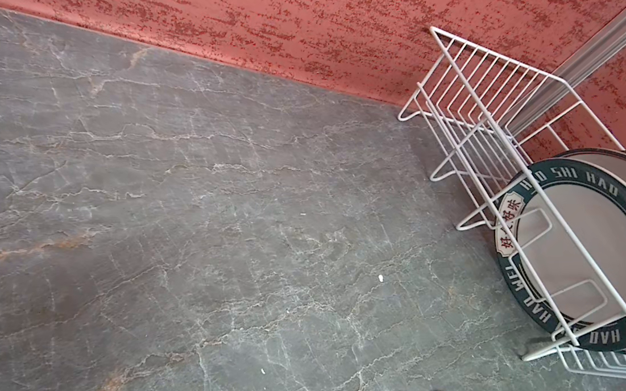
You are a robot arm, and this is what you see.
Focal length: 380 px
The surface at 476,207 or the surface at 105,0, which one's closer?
the surface at 105,0
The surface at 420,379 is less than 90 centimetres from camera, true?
yep
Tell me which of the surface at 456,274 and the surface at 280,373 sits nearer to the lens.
the surface at 280,373
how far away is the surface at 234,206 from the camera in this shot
around 35.6 centimetres
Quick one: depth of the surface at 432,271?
around 46.6 centimetres
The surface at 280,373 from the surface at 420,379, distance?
around 14.1 centimetres
